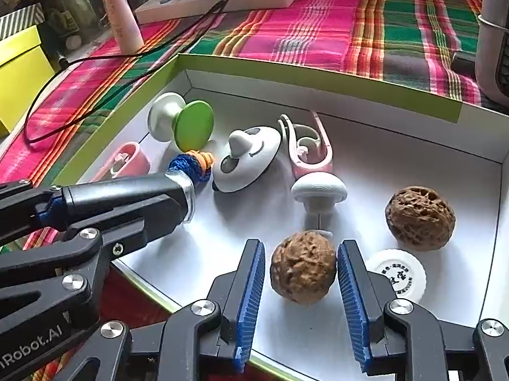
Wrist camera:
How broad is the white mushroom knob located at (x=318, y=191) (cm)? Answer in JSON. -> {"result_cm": 2.0}
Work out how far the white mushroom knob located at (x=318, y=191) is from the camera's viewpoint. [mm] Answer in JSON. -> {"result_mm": 136}
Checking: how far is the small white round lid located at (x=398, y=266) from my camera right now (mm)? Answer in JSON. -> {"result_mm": 114}
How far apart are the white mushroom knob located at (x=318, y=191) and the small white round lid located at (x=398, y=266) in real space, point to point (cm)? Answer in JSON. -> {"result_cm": 4.8}
